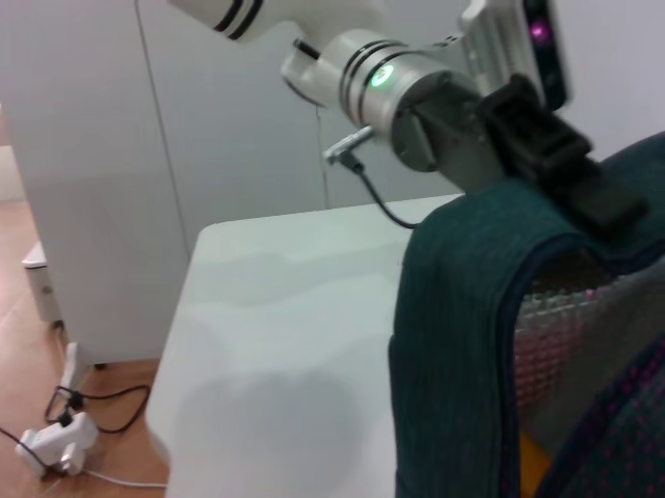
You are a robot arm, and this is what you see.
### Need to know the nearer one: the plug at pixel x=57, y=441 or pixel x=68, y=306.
plug at pixel x=57, y=441

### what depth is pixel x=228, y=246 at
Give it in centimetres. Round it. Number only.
69

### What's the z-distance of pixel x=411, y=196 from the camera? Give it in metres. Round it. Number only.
1.55

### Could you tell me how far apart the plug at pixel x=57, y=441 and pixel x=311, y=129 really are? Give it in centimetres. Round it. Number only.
95

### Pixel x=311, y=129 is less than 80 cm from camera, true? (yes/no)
No.

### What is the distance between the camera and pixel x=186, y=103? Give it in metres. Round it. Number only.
1.48

